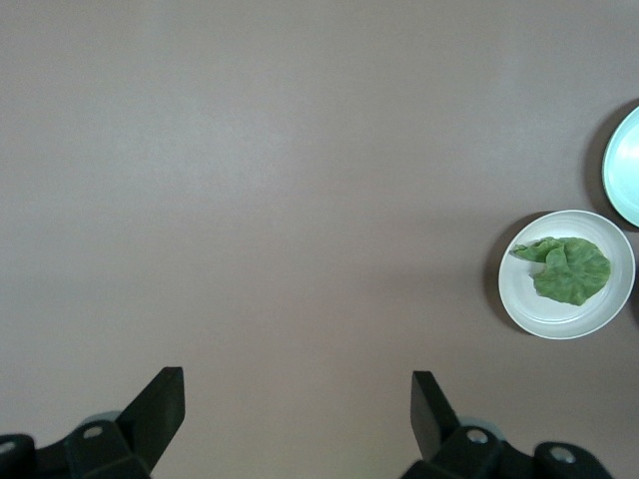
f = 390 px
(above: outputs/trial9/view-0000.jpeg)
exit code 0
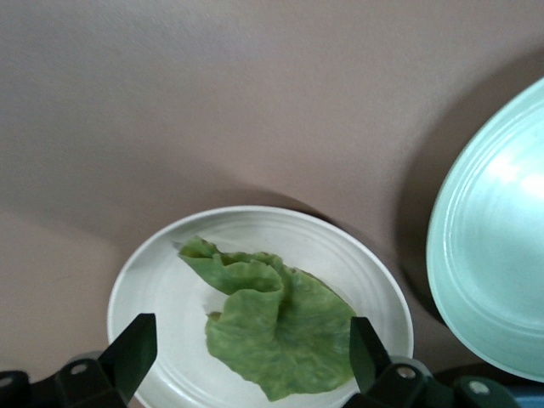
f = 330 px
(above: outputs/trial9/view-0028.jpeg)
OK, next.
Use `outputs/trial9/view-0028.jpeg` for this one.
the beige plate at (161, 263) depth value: 212 millimeters
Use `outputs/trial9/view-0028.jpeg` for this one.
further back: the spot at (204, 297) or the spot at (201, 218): the spot at (204, 297)
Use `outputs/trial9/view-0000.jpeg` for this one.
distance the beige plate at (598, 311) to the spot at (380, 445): 407 millimeters
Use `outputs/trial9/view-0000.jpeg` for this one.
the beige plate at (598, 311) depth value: 586 millimeters
